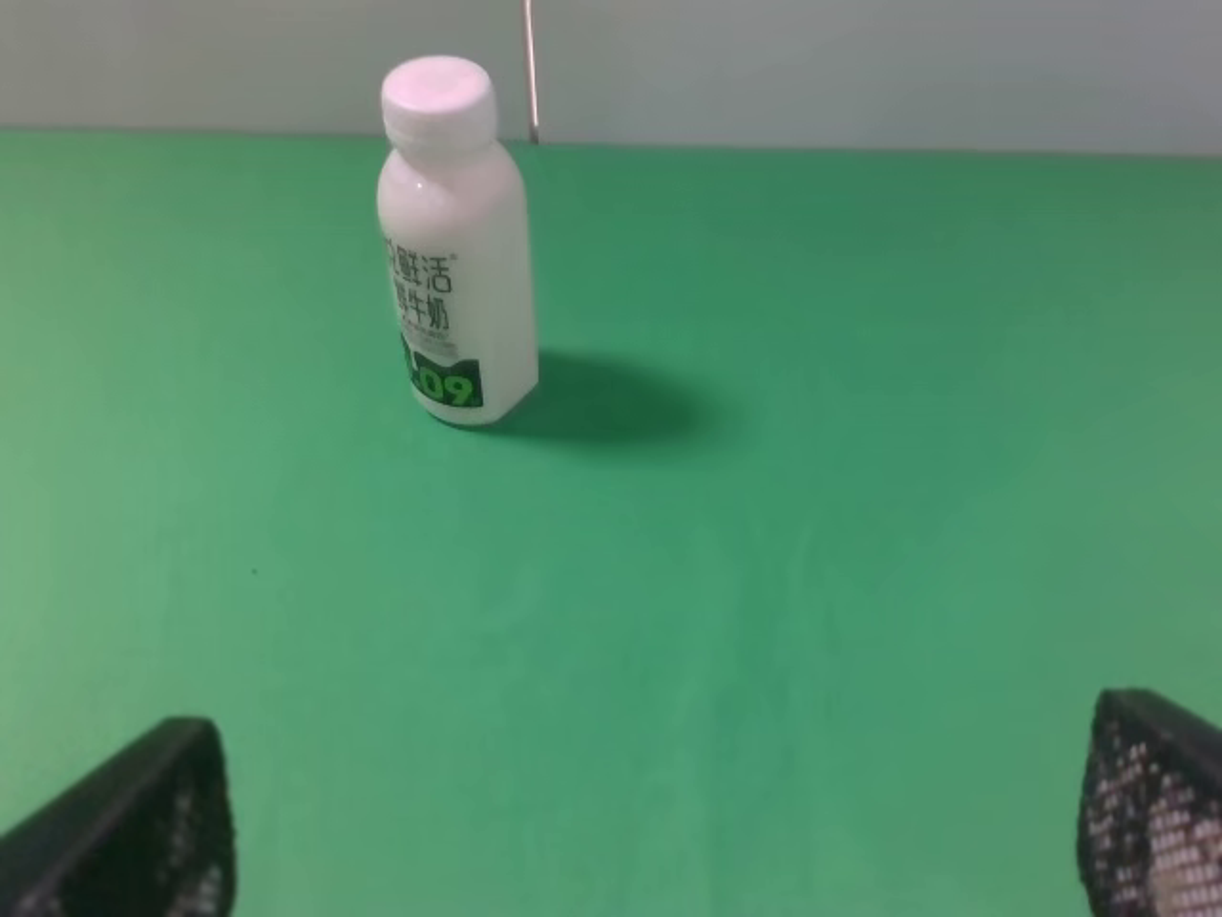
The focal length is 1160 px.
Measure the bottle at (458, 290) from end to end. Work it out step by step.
Actual size: about 15.5 cm
Endpoints: (440, 55), (469, 425)
Apparent size = sqrt((469 - 440)^2 + (425 - 55)^2) = 371 px
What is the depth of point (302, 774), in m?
0.40
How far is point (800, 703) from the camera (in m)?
0.41
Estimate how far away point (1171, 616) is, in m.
0.44
